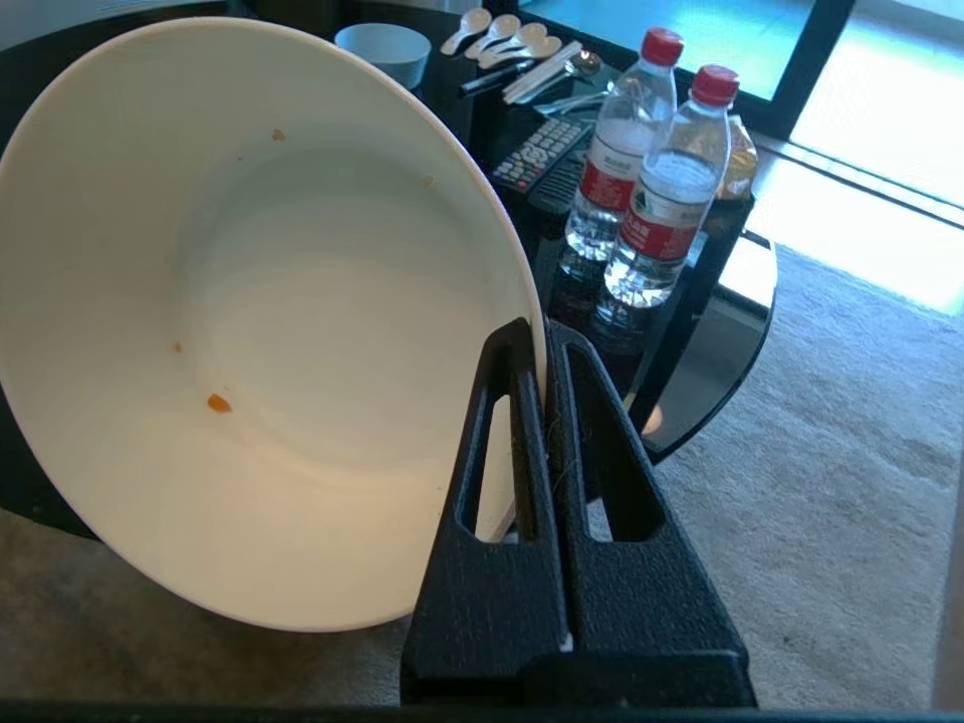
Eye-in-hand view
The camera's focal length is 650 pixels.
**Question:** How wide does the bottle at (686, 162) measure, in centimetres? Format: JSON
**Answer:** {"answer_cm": 6.2}

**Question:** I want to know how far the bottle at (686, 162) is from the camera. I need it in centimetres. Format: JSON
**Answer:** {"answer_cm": 49.8}

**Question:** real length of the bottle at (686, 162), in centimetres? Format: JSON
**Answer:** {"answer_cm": 22.8}

